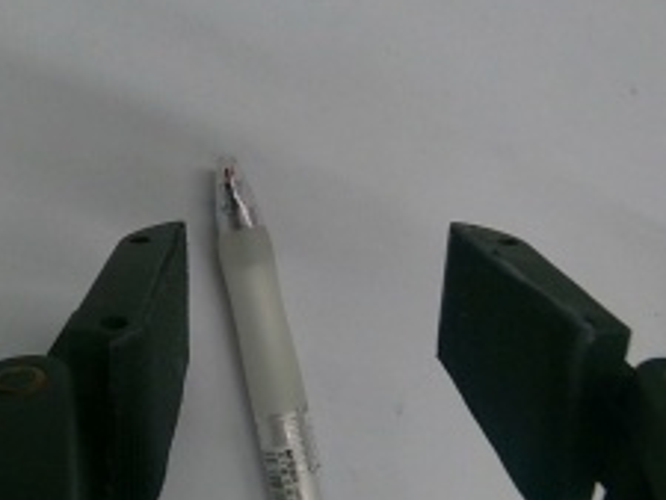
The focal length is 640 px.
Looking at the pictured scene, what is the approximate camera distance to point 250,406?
5.47 inches

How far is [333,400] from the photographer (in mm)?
150

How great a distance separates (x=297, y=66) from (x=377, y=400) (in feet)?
0.27

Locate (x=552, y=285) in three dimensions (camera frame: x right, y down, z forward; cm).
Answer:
(2.8, 0.5, 8.7)

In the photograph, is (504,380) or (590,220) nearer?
(504,380)

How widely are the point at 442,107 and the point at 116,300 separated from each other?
0.405ft

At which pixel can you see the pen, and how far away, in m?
[279,403], 0.132 m

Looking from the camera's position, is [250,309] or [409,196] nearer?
[250,309]

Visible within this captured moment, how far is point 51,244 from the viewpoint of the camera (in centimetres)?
12.1

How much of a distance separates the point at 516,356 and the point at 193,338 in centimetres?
7.1

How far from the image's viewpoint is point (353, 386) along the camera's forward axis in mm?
154

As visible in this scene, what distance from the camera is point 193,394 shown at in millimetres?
133

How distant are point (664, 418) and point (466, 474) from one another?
0.356ft

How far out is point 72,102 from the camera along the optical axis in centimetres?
12.7

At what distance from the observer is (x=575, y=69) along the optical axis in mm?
210

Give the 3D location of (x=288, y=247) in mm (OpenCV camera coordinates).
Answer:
(-11, -1, 149)

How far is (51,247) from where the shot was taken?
0.397ft

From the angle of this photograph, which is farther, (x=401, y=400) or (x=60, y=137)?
(x=401, y=400)
